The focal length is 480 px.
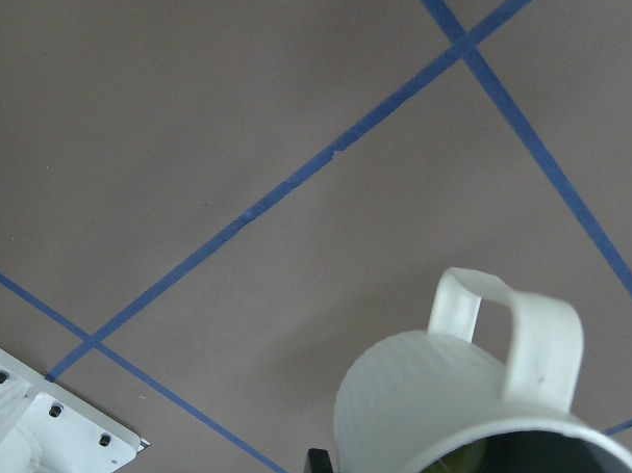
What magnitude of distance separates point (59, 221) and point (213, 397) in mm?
217

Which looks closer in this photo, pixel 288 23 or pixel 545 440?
pixel 545 440

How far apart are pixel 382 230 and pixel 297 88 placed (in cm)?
12.0

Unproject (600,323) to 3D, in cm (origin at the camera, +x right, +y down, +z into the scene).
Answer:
(23.2, 7.2, 39.5)

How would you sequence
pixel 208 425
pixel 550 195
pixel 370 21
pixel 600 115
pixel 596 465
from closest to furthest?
pixel 596 465, pixel 370 21, pixel 600 115, pixel 550 195, pixel 208 425

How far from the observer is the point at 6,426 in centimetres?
43.9

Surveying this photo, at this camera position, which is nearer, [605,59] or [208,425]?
[605,59]

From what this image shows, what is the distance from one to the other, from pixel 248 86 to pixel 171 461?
42.1cm

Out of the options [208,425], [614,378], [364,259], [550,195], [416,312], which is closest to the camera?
[550,195]

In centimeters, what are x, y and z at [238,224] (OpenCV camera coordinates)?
(-5.8, -0.9, 36.5)

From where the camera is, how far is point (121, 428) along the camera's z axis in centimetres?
49.6

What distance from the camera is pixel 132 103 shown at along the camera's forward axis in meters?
0.322

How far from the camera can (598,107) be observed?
30.6 centimetres

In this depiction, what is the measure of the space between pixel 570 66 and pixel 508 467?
0.235 meters

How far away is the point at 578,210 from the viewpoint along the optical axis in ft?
1.126

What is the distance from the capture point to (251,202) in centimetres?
35.5

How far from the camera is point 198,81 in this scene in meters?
0.312

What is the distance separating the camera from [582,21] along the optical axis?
28.1 cm

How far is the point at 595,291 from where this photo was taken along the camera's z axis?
0.378m

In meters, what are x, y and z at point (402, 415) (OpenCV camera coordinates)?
(0.026, 0.055, 0.148)

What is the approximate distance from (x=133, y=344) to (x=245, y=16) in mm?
299

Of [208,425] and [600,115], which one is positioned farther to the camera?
[208,425]

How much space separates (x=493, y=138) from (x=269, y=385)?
29.4 centimetres
